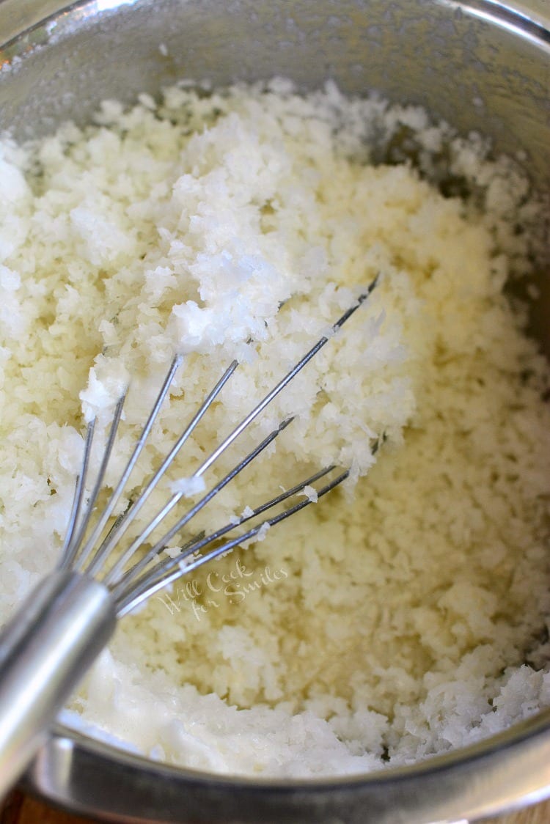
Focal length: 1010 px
Along the viewing direction, how far away is the whisk wire at (x=127, y=517)?
=> That's 306 millimetres.
